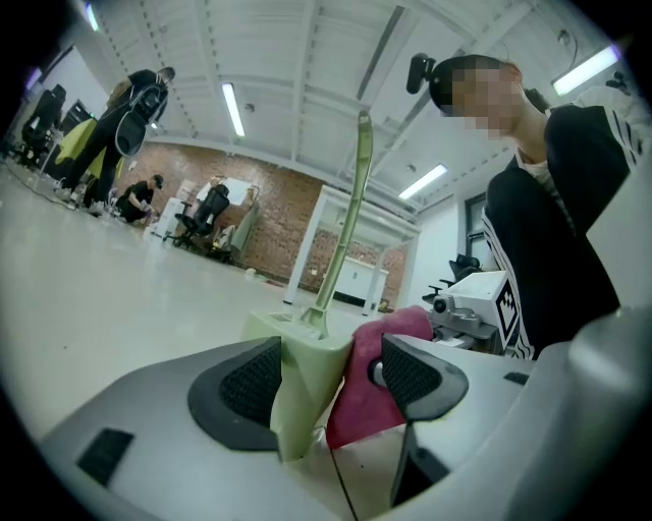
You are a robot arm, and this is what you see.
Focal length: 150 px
[request] distance from camera to the spot at (466, 234)? No need to be exact.
[reply] From where the picture was taken, the spot at (466, 234) is about 2.5 meters away.
[request] dist the spot at (439, 233) to the brick wall near (275, 205)? No need to be exact.
[reply] The brick wall near (275, 205) lies at a distance from the spot at (439, 233) of about 3.6 meters.
[request] Give me the range from the camera to the brick wall near (275, 205). No need to be exact.
[reply] As far as I can tell, the brick wall near (275, 205) is 3.0 meters from the camera.
[request] So how far is the spot at (420, 273) from the spot at (294, 168)? No need to be exact.
[reply] Between the spot at (420, 273) and the spot at (294, 168), the distance is 3.7 meters.
[request] Could you estimate how far the spot at (439, 233) is from the camera? No need to be exact.
[reply] The camera is separated from the spot at (439, 233) by 2.9 meters.
[request] Estimate the distance between the camera and the spot at (451, 227). No need to be exact.
[reply] The distance from the camera to the spot at (451, 227) comes out to 2.6 meters.
[request] What's the distance from my viewpoint to the spot at (371, 261)? No need to be exact.
[reply] The z-distance from the camera to the spot at (371, 261) is 3.4 meters.
